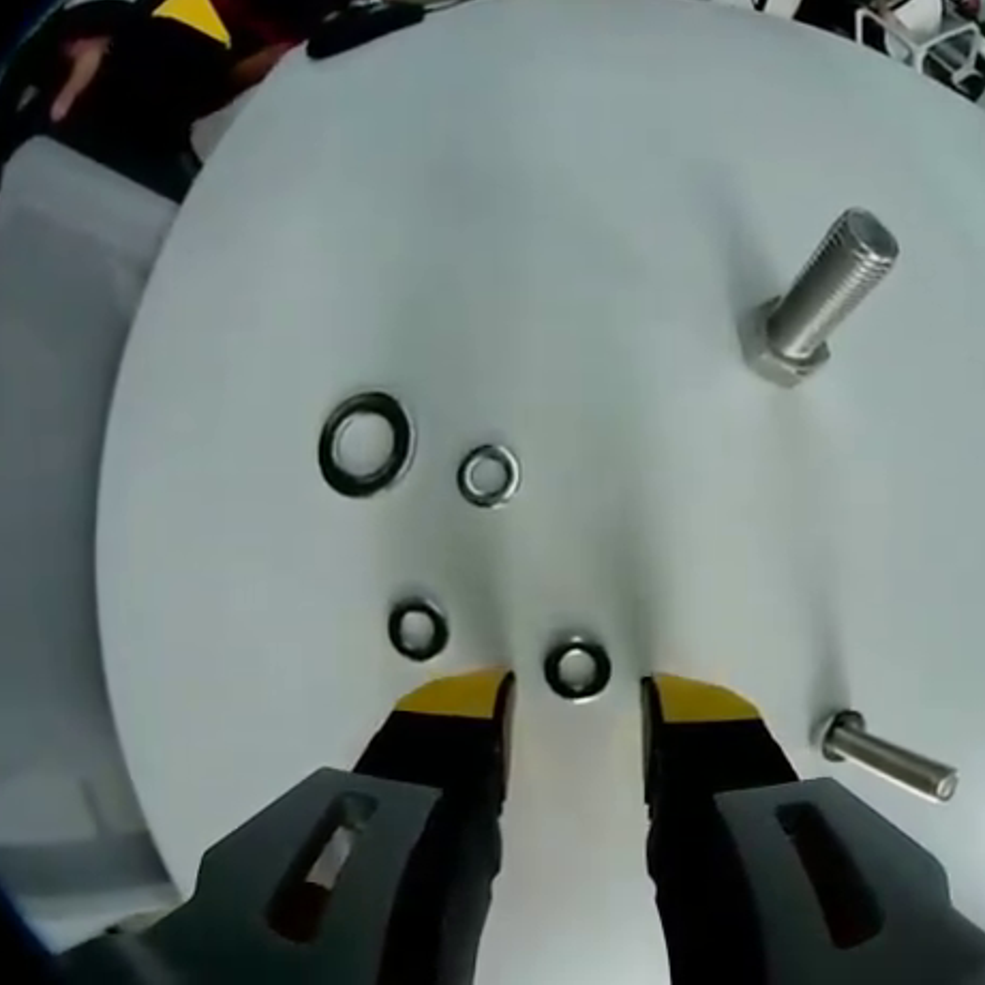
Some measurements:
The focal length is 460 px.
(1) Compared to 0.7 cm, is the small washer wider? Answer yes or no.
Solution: yes
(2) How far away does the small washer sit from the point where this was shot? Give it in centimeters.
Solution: roughly 12.2 cm
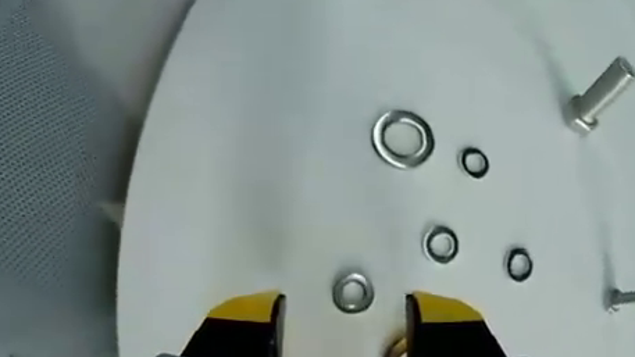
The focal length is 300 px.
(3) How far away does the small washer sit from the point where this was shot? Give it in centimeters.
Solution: roughly 12.5 cm
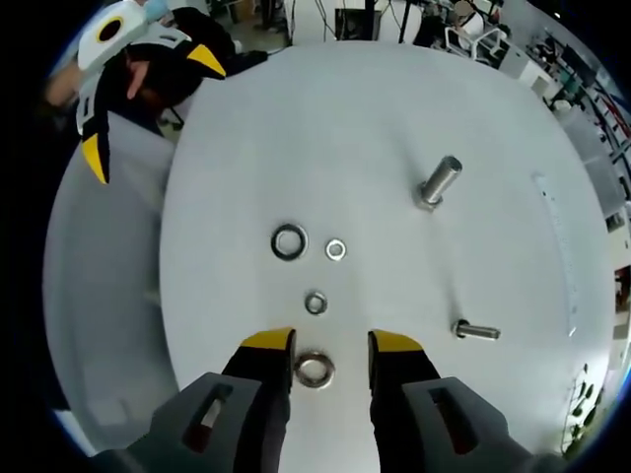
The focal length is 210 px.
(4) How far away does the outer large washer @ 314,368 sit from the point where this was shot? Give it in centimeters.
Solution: roughly 15.7 cm
